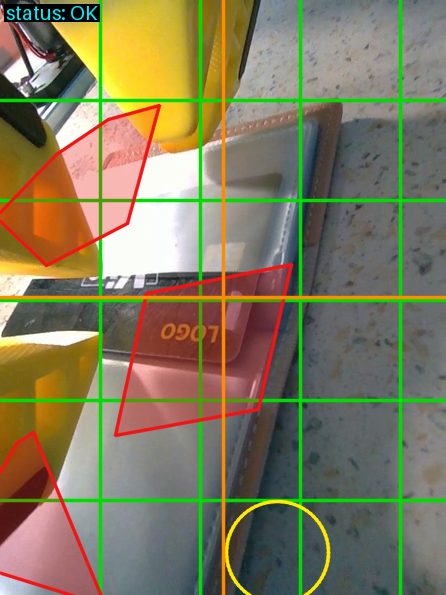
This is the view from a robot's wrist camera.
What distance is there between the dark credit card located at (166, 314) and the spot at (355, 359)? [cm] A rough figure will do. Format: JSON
{"estimate_cm": 5}
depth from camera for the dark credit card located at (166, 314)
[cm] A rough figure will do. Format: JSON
{"estimate_cm": 9}
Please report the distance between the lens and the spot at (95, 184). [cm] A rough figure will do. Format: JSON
{"estimate_cm": 16}
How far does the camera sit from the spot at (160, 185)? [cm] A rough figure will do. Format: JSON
{"estimate_cm": 13}
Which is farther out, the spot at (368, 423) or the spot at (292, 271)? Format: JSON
{"estimate": "spot at (292, 271)"}
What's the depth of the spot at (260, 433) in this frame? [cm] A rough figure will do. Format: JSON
{"estimate_cm": 7}
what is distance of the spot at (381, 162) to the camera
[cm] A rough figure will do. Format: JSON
{"estimate_cm": 10}
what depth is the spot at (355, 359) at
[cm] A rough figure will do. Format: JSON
{"estimate_cm": 7}
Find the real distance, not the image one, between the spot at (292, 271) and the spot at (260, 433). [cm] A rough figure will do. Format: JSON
{"estimate_cm": 4}
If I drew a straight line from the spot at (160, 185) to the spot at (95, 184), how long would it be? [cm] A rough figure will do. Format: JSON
{"estimate_cm": 4}
